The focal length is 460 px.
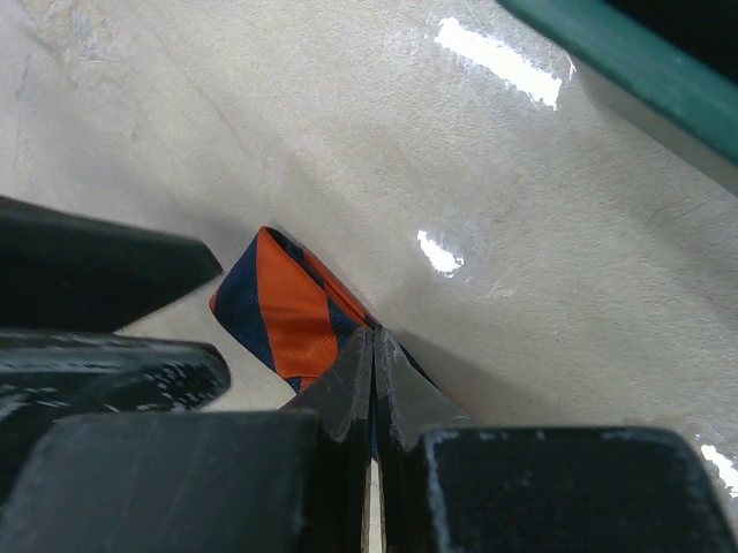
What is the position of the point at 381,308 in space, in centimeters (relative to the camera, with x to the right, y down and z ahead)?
(0.1, 0.8, 15.7)

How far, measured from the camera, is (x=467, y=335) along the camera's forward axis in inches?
5.72

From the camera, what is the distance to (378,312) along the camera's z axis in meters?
0.158

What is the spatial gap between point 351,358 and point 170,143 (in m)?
0.135

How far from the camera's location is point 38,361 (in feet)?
0.261

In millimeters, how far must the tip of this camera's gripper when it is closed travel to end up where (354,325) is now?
8

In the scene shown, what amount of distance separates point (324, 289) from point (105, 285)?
2.55 inches

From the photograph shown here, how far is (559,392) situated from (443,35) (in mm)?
112

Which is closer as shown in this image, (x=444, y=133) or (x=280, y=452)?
(x=280, y=452)

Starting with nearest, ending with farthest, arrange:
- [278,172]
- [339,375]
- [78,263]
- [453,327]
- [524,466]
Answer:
[524,466] → [339,375] → [78,263] → [453,327] → [278,172]

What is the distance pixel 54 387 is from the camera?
0.271 feet

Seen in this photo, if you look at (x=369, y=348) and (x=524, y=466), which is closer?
(x=524, y=466)

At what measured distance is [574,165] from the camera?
0.406ft

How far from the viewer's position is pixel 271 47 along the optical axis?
0.526 ft

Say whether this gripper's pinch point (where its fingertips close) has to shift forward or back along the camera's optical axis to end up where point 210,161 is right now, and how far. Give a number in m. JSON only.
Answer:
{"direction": "forward", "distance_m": 0.032}

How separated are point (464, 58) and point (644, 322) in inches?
3.56

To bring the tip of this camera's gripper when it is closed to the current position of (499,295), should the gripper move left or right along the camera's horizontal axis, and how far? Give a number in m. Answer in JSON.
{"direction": "right", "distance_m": 0.039}

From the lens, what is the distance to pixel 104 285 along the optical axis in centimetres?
12.9

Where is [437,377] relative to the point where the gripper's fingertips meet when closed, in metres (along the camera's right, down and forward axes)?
(0.021, 0.014, 0.003)

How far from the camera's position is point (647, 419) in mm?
126

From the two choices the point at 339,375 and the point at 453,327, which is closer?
the point at 339,375

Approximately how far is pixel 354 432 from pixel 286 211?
11.5cm

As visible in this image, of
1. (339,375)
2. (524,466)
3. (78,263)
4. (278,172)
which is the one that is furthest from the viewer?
(278,172)

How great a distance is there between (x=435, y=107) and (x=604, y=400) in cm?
10.0

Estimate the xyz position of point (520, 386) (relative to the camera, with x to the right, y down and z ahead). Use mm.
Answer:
(44, 32, 140)

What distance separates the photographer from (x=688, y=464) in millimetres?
32

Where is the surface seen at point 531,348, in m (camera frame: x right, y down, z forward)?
(0.046, 0.020, 0.137)
